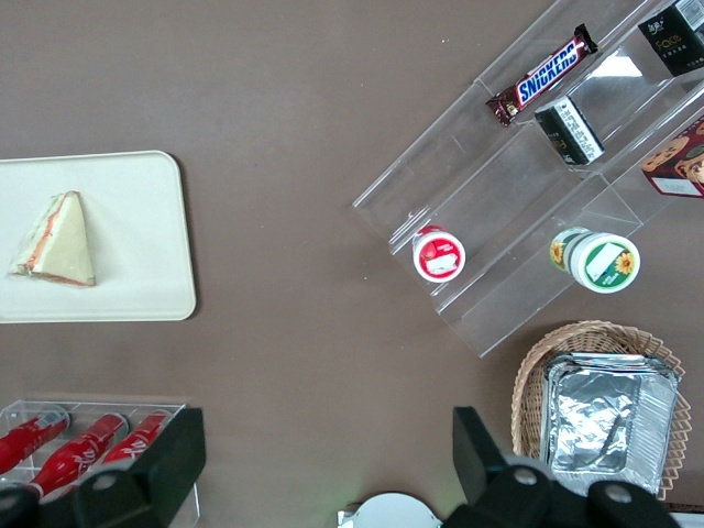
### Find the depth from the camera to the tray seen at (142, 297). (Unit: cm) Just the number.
65.3

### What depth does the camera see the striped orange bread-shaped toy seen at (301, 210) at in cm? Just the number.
Not in the image.

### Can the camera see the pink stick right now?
No.

